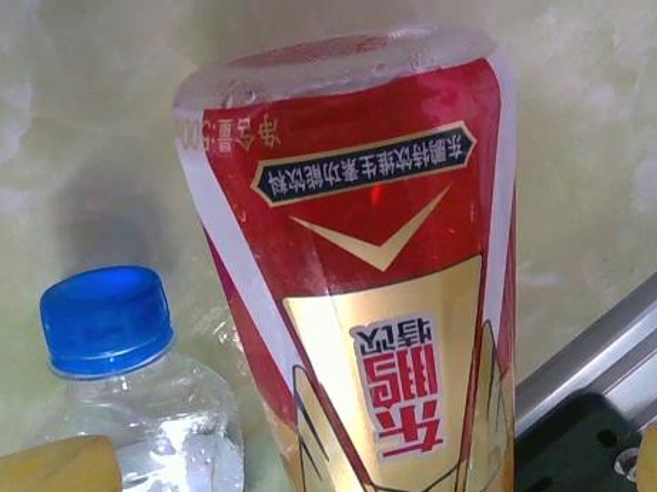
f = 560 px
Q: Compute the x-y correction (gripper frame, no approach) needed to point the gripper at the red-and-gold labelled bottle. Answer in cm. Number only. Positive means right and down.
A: [-0.1, -1.5]
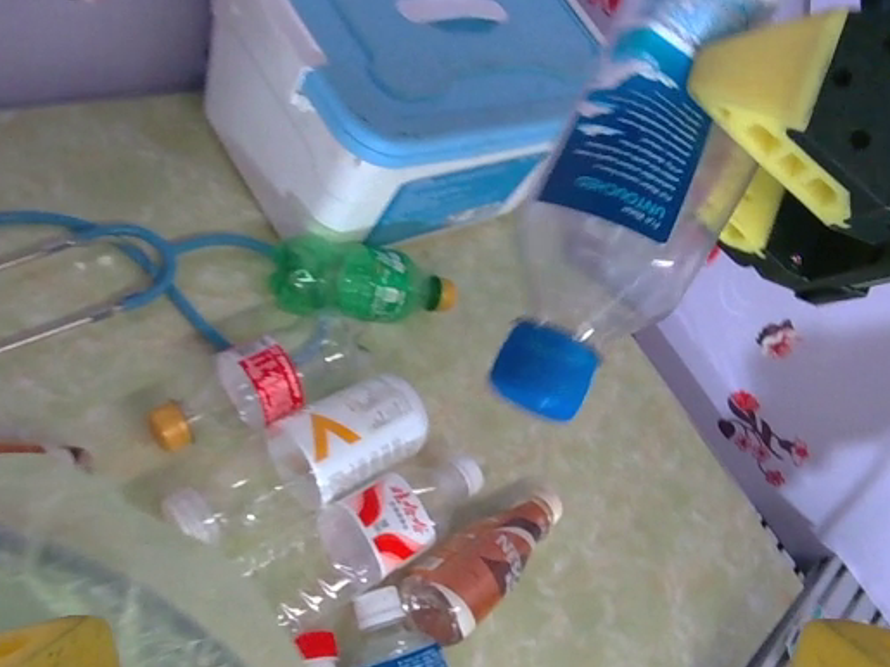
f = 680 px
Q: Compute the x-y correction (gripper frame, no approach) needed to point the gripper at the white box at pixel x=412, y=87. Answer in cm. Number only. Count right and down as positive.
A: [-3.2, -3.2]
